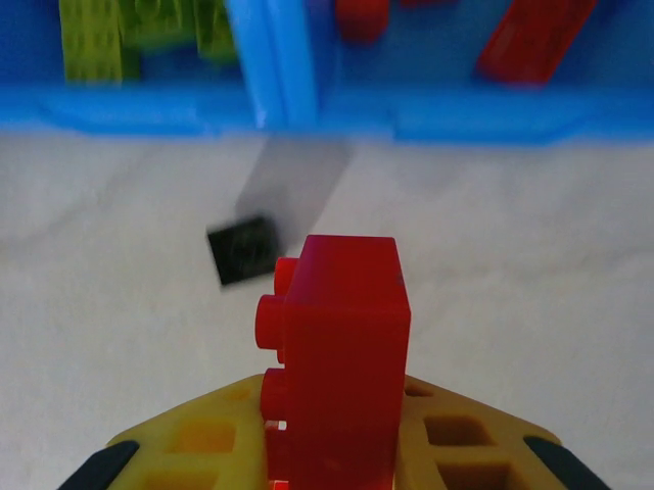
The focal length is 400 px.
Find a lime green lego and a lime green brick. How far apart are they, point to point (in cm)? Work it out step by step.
Lime green lego: pixel (153, 25), depth ≈ 18.9 cm
Lime green brick: pixel (217, 46), depth ≈ 19.5 cm
Offset in the image plane ≈ 2.9 cm
Depth offset = 19.5 − 18.9 = 0.6 cm
Total distance = √(offset in the image plane² + depth offset²) = √(2.9² + 0.6²) = 3.0 cm
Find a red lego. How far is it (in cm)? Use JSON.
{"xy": [337, 315], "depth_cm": 6.2}
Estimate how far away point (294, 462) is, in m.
0.071
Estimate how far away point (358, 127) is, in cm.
16.3
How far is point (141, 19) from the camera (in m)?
0.188
